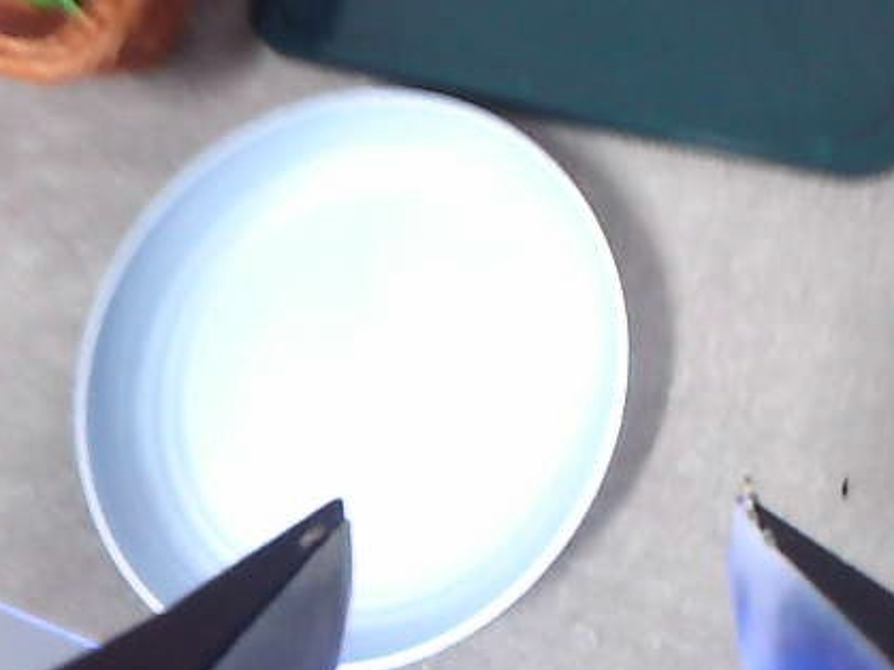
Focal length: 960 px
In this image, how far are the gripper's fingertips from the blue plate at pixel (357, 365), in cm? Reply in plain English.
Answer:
The straight-line distance between the gripper tips and the blue plate at pixel (357, 365) is 24cm.
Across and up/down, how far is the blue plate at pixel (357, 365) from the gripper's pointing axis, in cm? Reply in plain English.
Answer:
To line the gripper up with the blue plate at pixel (357, 365) in its own frame, it should move 7cm to the left and 6cm down.
